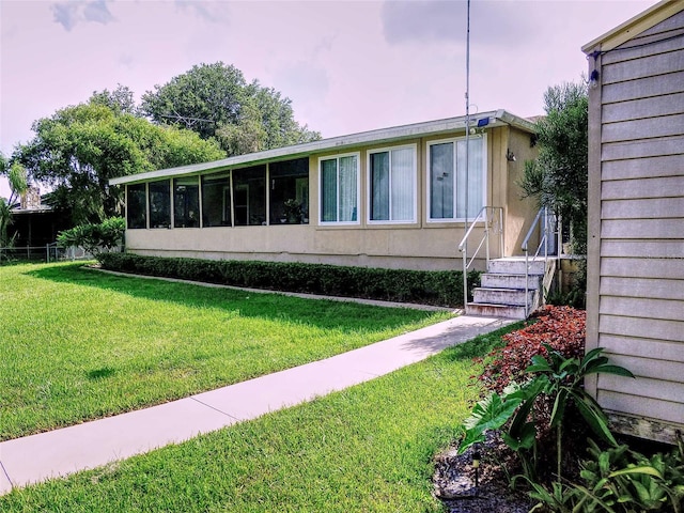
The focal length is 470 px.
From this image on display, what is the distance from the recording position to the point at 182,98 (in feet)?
138

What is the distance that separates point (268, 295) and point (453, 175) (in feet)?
15.5

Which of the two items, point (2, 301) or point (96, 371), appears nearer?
point (96, 371)

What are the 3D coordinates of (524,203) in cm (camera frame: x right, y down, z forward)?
(372, -108, 966)

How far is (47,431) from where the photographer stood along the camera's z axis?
3.72m

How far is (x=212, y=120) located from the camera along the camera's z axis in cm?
4275

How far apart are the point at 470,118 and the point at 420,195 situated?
1914mm

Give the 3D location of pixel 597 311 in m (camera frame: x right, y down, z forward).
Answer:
(1.62, 0.35, 2.98)

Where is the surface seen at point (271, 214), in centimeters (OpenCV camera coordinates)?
(-195, -118, 1316)

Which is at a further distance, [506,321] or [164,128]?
[164,128]

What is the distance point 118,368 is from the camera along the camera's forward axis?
521 cm

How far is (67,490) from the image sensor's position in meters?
2.80

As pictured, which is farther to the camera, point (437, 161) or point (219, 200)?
point (219, 200)

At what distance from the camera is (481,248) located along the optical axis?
9.16m

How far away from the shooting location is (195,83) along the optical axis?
4278 cm

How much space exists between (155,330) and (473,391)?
483cm

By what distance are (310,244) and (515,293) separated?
18.8 ft

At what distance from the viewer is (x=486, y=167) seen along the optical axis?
9.04 m

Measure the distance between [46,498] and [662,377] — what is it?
360 centimetres

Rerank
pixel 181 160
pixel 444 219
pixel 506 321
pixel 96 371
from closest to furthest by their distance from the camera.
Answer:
pixel 96 371
pixel 506 321
pixel 444 219
pixel 181 160

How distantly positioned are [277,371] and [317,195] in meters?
7.30

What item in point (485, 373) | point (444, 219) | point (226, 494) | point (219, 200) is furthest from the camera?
point (219, 200)

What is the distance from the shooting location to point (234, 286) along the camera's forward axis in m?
12.5
